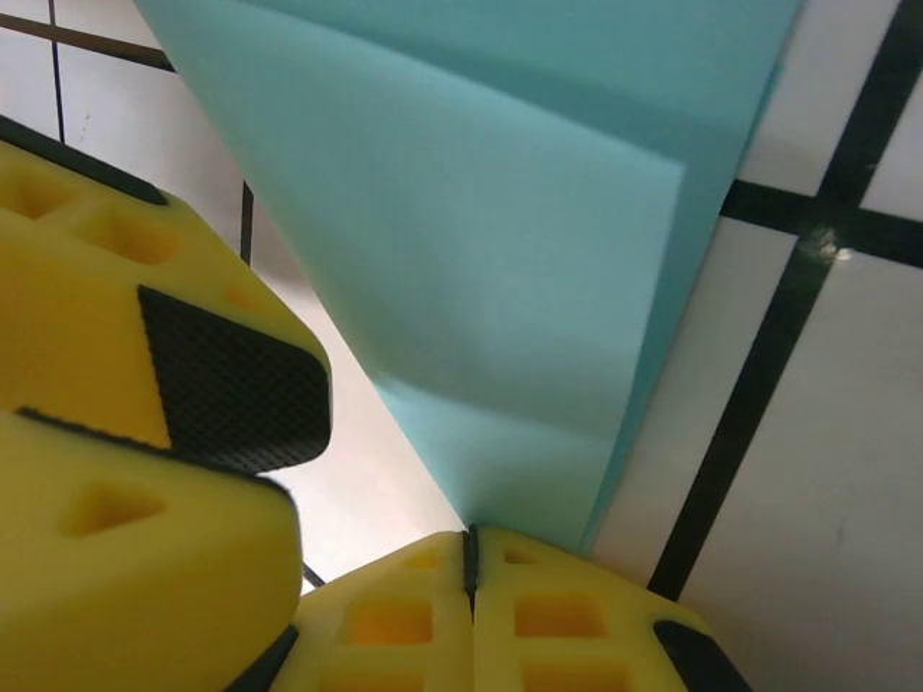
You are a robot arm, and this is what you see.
* **horizontal and vertical TCP correction for the slim light turquoise paper plane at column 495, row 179:** right 2 mm; up 59 mm
